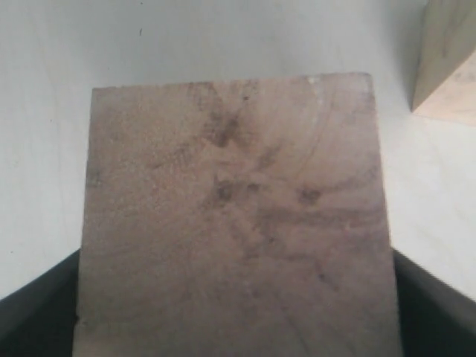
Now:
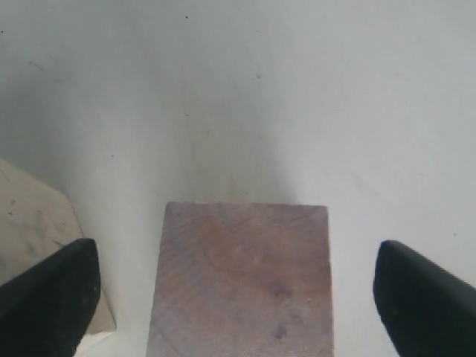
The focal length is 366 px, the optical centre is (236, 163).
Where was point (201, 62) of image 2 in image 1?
out of view
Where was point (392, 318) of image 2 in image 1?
on the gripper
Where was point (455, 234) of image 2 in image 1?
out of view
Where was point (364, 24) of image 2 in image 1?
out of view
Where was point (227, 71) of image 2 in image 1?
out of view
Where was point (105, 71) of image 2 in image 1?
out of view
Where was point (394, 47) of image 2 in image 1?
out of view
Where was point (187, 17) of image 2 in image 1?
out of view
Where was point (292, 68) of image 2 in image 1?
out of view
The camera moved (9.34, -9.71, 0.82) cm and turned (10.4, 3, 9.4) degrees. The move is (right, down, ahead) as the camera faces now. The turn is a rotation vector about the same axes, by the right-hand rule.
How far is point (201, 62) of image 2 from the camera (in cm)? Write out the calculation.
Same point in image 1: out of view, so can't triangulate
Depth ≈ 23.5 cm
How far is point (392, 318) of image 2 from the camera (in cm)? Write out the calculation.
Same point in image 1: it moves with the camera, so can't triangulate
Depth ≈ 10.9 cm
